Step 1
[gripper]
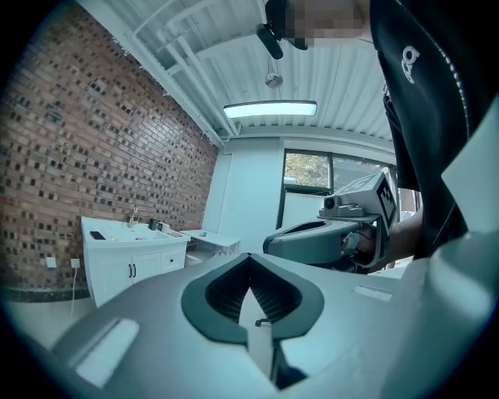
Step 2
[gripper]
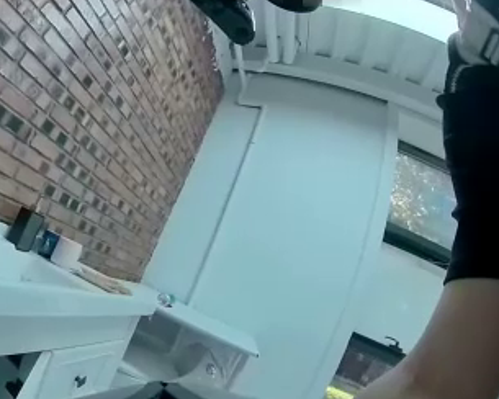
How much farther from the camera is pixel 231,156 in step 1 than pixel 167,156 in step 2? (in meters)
0.68 metres
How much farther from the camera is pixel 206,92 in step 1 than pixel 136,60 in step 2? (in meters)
0.19 metres
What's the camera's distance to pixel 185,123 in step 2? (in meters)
1.40 metres
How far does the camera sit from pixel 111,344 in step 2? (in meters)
0.46 metres
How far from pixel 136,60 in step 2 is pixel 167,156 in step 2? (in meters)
0.53 metres
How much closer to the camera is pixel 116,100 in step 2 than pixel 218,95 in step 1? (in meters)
0.33 metres
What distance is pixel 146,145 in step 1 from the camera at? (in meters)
0.86 metres
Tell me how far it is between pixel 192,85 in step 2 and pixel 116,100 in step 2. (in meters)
0.61 metres
